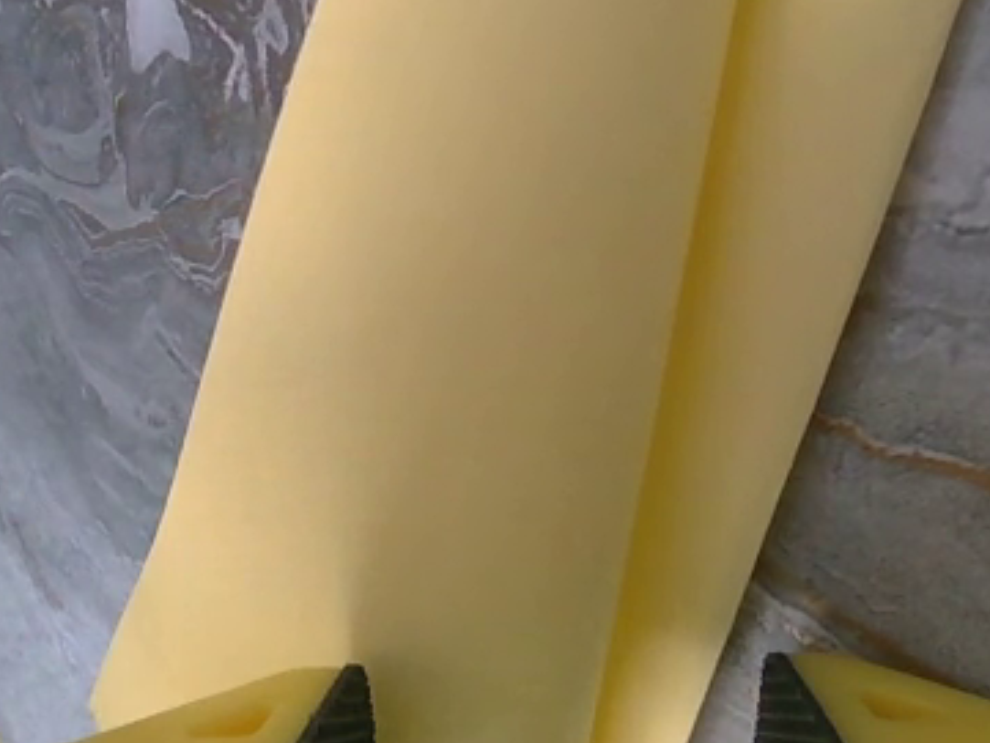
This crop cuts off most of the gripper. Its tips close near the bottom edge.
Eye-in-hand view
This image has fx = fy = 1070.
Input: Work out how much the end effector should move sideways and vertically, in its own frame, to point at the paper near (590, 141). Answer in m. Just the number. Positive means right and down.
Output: [0.002, -0.047]
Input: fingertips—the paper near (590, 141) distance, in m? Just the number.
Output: 0.049
